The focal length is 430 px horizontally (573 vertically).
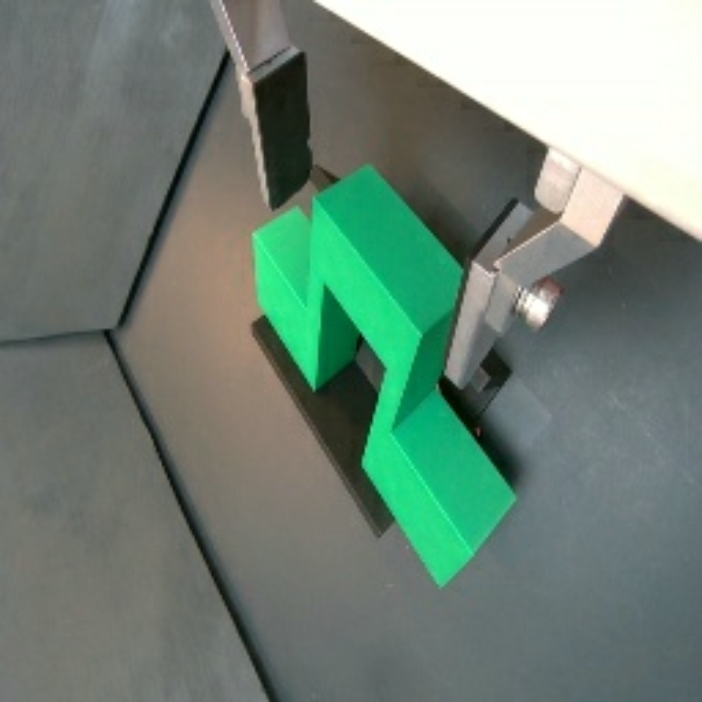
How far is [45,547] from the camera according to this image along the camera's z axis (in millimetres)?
326

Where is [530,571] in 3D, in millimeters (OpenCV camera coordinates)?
(94, 83, 212)

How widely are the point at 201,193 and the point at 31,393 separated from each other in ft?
0.682

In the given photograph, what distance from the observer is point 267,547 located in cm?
30.4

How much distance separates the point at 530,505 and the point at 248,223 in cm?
23.0

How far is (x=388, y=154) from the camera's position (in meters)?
0.253

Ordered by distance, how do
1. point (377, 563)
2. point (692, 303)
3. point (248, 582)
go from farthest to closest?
point (248, 582)
point (377, 563)
point (692, 303)

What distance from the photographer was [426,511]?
0.187 meters

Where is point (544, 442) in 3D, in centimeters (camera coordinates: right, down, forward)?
(9.9, 3.4, 20.9)

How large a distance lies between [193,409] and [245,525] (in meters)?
0.084

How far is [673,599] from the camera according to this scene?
0.598 feet

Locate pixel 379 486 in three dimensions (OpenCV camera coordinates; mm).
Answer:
(19, 52, 218)

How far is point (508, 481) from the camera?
8.58 inches

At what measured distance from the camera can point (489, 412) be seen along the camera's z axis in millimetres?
223

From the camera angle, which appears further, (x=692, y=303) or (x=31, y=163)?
(x=31, y=163)

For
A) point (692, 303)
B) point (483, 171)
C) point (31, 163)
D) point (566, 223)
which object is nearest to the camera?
point (566, 223)

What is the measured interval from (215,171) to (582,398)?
10.89 inches

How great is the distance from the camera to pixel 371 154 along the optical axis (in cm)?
25.9

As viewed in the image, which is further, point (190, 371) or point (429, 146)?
point (190, 371)

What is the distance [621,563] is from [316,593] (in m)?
0.176

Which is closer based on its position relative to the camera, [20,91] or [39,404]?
[20,91]

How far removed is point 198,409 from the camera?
1.122ft

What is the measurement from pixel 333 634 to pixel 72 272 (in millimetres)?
311
